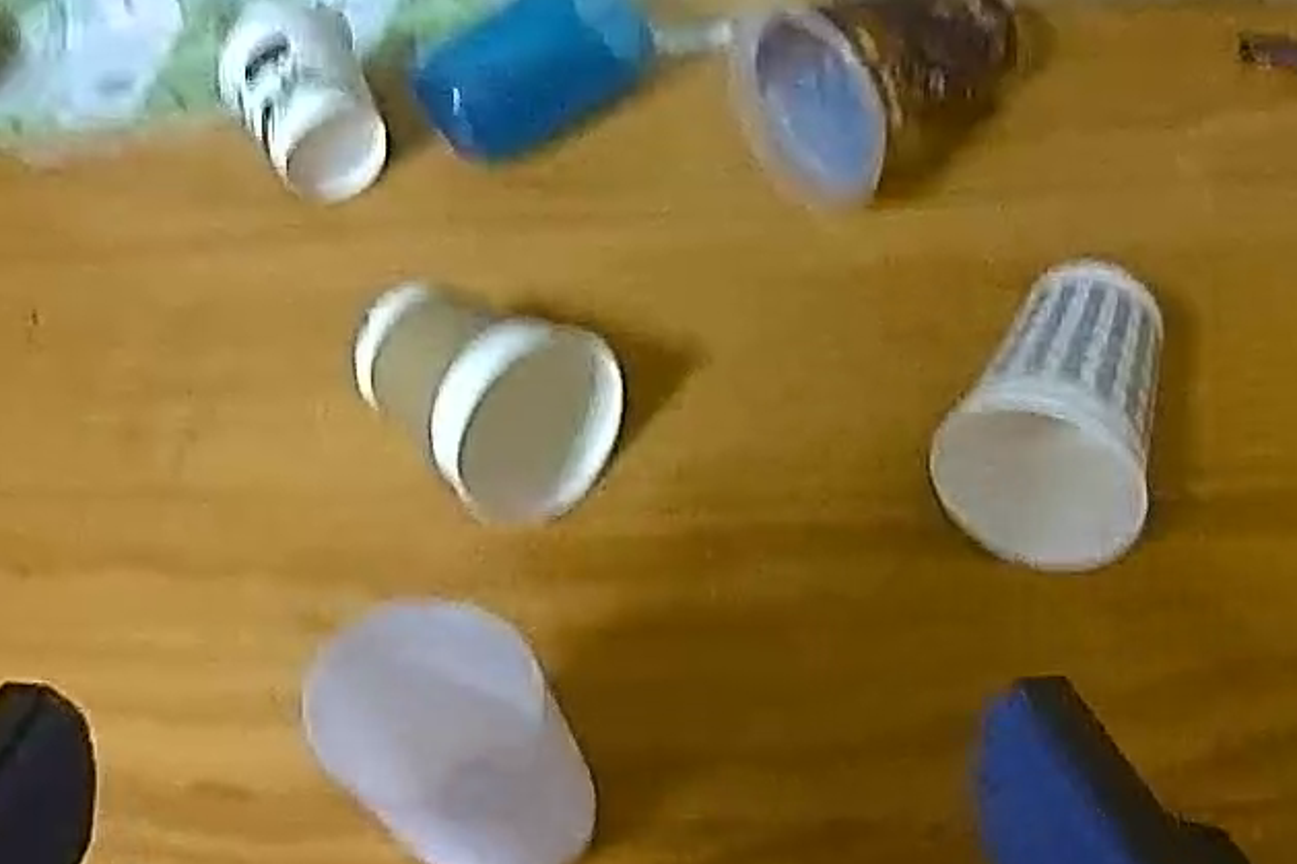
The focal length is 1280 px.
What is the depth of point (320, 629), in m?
0.455
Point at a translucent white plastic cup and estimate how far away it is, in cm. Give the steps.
Position in the image: (450, 768)
Edge pixels: (365, 809), (552, 684)
Apparent size = √((552 - 365)² + (809 - 684)²) = 225 px
Physical size ≈ 5.8 cm
Distance from the camera = focal length × physical size / apparent size = 1280 × 5.8 / 225 = 33.0 cm
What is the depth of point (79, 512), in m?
0.523
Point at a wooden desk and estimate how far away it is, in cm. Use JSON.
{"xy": [110, 464], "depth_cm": 53.6}
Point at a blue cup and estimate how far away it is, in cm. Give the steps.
Position in the image: (533, 87)
Edge pixels: (433, 127), (639, 6)
Apparent size = √((639 - 433)² + (127 - 6)²) = 239 px
Physical size ≈ 11.3 cm
Distance from the camera = focal length × physical size / apparent size = 1280 × 11.3 / 239 = 60.5 cm
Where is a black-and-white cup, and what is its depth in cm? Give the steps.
Position in the image: (300, 97)
Edge pixels: (239, 123), (364, 74)
Apparent size = √((364 - 239)² + (123 - 74)²) = 134 px
Physical size ≈ 6.6 cm
Distance from the camera = focal length × physical size / apparent size = 1280 × 6.6 / 134 = 63.0 cm
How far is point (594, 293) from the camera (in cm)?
53.5
